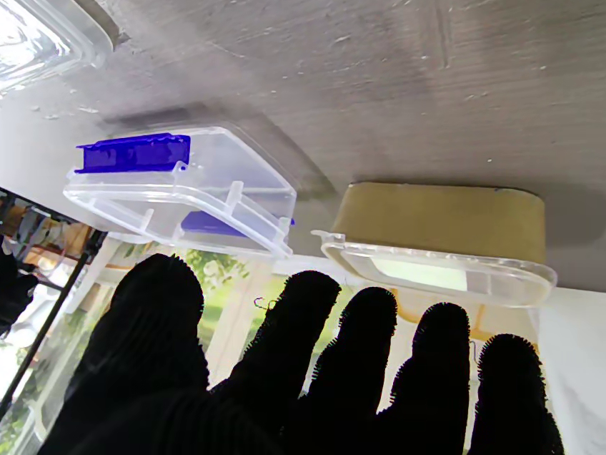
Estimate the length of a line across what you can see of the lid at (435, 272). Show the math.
True size: about 16.0 cm
Endpoints: (327, 256), (551, 289)
Size in the image = sqrt((551 - 327)^2 + (289 - 256)^2) = 226 px
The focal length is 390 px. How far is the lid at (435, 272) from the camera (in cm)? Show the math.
Distance from the camera = focal length * true size / size in the image = 390 * 16.0 / 226 = 27.6 cm
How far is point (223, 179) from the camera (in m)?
0.293
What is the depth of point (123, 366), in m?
0.067
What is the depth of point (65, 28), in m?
0.225
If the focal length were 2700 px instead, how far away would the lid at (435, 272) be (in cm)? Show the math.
Distance from the camera = focal length * true size / size in the image = 2700 * 16.0 / 226 = 191.2 cm
